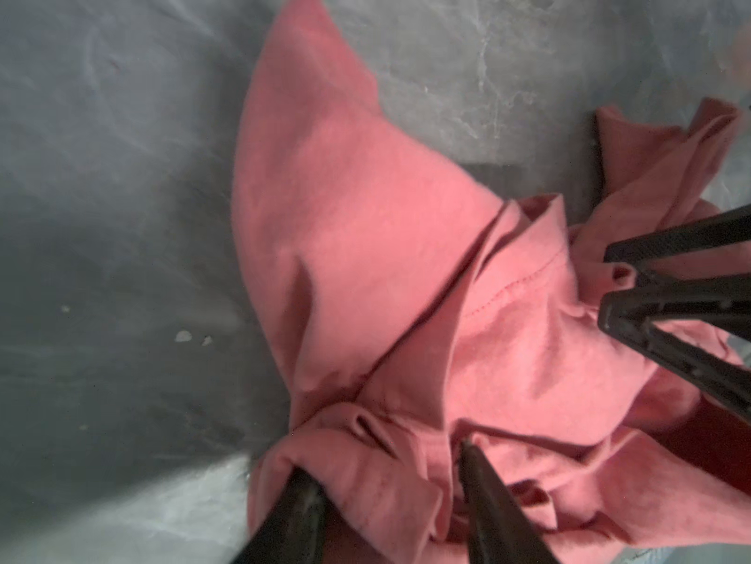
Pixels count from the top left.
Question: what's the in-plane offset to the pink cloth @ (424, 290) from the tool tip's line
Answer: Right by 0.01 m and up by 0.04 m.

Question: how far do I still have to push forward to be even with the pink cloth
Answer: Approximately 0.03 m.

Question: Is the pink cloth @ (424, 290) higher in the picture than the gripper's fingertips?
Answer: Yes.

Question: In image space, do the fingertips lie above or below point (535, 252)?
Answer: Below.

